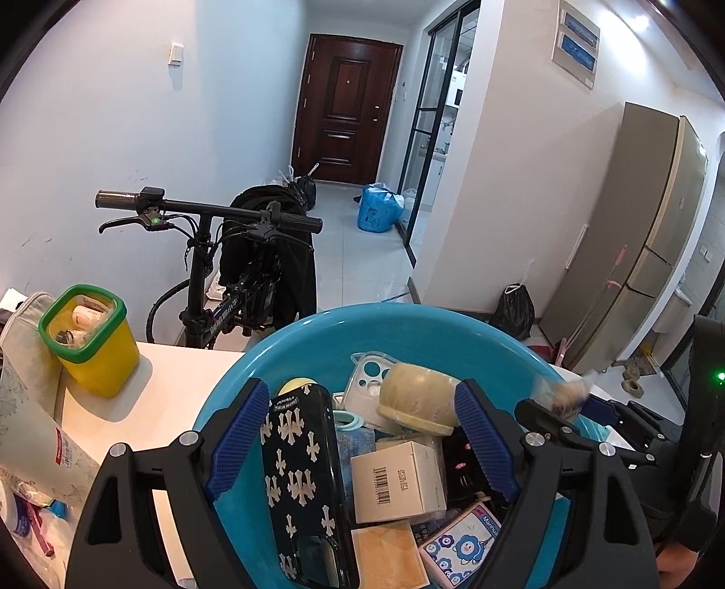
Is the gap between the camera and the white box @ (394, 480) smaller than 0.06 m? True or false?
False

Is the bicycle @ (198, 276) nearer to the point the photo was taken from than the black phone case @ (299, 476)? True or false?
False

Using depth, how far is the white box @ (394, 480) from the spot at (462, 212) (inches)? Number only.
52.7

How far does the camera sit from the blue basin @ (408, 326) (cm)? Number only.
28.6

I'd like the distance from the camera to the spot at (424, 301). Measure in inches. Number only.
63.6

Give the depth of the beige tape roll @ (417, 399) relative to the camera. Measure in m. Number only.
0.195

